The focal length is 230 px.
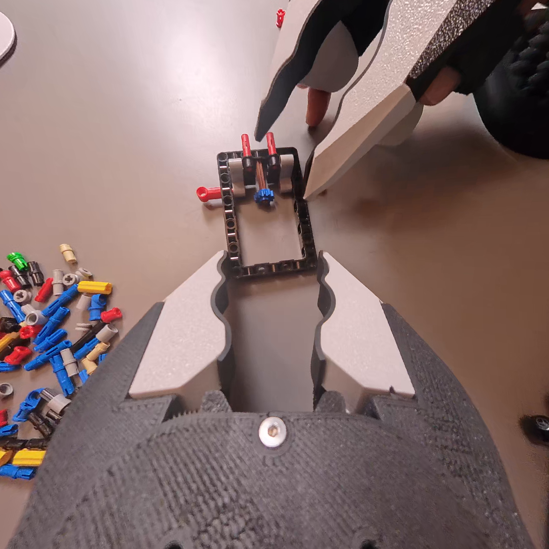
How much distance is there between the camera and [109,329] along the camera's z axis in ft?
0.446

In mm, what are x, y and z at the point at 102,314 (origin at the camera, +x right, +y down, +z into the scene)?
(-102, 24, 137)

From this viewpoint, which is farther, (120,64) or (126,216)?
(120,64)

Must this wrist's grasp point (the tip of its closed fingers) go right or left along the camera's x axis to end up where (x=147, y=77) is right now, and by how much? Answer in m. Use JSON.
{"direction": "left", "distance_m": 0.099}

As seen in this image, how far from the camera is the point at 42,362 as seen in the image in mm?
133

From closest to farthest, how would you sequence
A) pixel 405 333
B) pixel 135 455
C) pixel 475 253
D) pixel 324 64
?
pixel 135 455, pixel 405 333, pixel 324 64, pixel 475 253

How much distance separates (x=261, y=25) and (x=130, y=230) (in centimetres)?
20.5

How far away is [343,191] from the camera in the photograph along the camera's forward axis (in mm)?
168

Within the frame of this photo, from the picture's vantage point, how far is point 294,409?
0.138 meters

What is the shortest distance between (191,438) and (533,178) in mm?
272

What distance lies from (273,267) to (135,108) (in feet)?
0.532

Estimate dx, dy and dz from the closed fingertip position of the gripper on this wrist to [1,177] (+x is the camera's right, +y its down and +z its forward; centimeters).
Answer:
(-18.8, -5.2, 0.6)

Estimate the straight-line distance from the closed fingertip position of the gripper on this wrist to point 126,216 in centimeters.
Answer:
10.5

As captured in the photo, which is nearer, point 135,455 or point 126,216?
point 135,455

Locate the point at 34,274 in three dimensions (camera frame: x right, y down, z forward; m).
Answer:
(-0.148, 0.000, 0.142)

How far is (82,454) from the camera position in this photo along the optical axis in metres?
0.050

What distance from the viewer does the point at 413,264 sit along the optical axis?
0.159 m

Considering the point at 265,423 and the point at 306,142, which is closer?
the point at 265,423

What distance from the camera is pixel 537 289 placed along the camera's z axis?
0.521 ft

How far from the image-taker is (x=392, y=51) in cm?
9.1

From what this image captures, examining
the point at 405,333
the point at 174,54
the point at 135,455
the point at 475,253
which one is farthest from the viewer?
the point at 174,54

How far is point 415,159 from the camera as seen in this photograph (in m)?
0.176

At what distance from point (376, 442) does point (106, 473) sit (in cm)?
5.4

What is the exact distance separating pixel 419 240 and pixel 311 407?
0.438 feet

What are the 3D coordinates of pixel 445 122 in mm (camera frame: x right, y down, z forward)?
(136, -121, 183)

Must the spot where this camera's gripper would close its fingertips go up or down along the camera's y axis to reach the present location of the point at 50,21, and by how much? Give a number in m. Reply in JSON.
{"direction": "up", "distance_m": 0.190}
